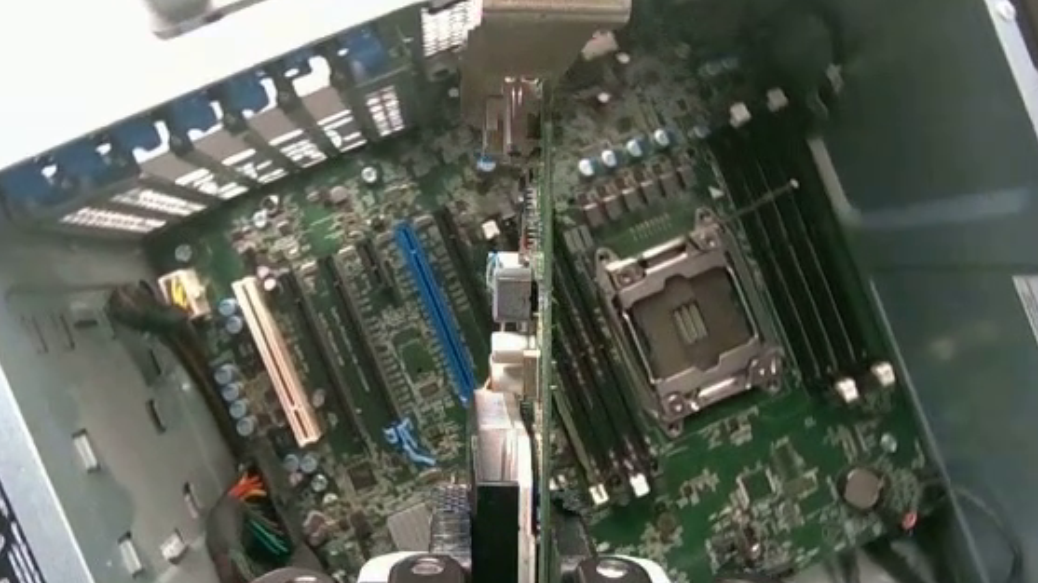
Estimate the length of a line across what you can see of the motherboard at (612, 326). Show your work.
Physical size ≈ 31.4 cm
Edges: (254, 452), (845, 246)
Apparent size = sqrt((845 - 254)^2 + (452 - 246)^2) = 626 px
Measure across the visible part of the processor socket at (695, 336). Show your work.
Physical size ≈ 8.4 cm
Edges: (655, 247), (724, 397)
Apparent size = sqrt((724 - 655)^2 + (397 - 247)^2) = 165 px
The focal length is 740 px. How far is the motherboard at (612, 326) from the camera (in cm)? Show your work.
Depth = focal length * physical size / apparent size = 740 * 31.4 / 626 = 37.1 cm
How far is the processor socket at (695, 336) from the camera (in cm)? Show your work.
Depth = focal length * physical size / apparent size = 740 * 8.4 / 165 = 37.7 cm
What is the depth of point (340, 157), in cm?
36.7
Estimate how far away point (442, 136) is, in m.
0.368
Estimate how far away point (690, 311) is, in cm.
37.2
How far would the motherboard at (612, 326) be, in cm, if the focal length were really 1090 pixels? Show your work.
Depth = focal length * physical size / apparent size = 1090 * 31.4 / 626 = 54.7 cm
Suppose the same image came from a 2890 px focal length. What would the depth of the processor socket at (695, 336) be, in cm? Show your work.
Depth = focal length * physical size / apparent size = 2890 * 8.4 / 165 = 147.1 cm
